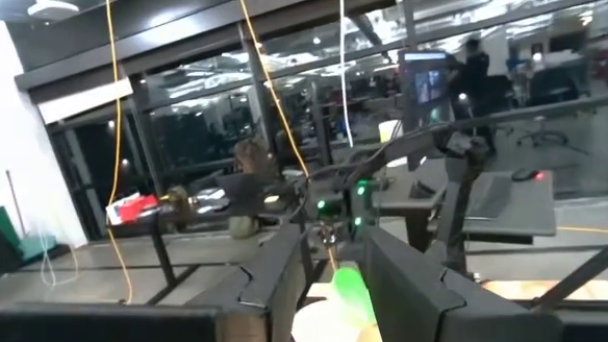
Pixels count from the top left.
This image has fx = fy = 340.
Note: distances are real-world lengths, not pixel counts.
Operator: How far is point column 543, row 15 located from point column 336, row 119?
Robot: 9.0 feet
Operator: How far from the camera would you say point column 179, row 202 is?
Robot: 8.7 feet
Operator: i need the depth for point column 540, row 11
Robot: 9.6 feet
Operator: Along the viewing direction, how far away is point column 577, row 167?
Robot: 10.3 feet
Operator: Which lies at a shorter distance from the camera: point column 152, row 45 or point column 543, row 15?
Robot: Point column 543, row 15
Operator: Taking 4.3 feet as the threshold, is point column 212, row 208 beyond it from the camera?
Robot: Yes
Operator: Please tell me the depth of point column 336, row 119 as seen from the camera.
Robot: 4.4 feet
